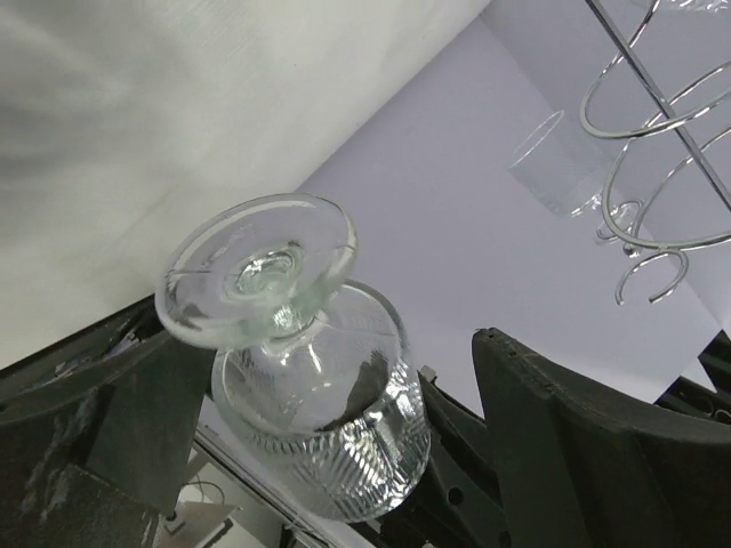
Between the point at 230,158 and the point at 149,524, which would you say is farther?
the point at 230,158

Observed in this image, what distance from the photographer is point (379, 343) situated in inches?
6.01

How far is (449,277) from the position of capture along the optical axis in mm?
984

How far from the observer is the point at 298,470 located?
151mm

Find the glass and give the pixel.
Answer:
(314, 401)

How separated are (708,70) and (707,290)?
0.460 m

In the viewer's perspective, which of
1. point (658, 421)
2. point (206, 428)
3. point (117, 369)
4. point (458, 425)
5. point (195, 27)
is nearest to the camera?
point (658, 421)

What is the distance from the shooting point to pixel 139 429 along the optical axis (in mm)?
95

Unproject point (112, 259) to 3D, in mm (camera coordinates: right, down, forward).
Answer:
(-148, -11, 256)

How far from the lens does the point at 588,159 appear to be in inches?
14.84

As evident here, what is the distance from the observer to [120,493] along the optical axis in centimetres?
8.7

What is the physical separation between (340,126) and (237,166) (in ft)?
1.058

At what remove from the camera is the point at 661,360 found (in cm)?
104.7

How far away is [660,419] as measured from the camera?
0.069 metres

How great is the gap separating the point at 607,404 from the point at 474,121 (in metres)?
0.953

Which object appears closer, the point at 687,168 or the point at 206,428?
the point at 687,168

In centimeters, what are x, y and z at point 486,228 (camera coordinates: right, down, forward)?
(25.7, -11.1, 97.7)

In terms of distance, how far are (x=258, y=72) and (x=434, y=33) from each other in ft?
1.505
